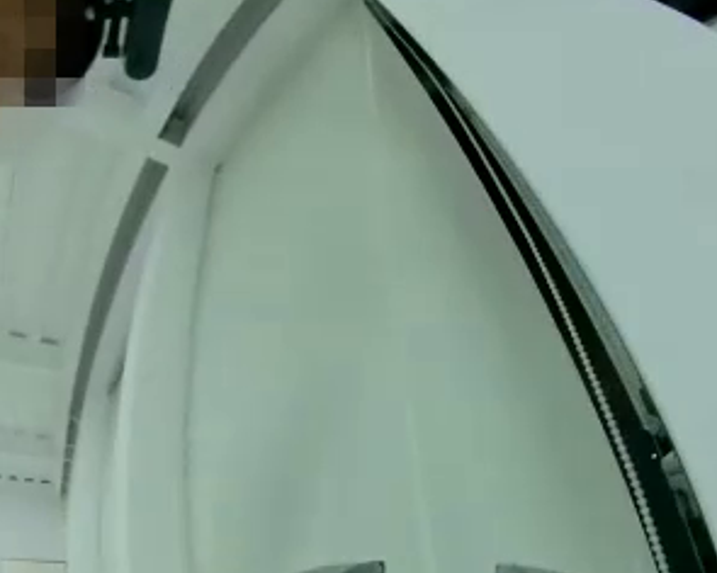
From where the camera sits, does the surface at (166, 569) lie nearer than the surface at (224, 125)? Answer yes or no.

yes

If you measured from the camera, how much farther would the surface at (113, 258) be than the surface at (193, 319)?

30.8 inches

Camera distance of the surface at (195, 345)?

32.5 inches

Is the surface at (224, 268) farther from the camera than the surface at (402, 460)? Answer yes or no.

yes

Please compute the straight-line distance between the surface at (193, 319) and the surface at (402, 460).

29.6 inches

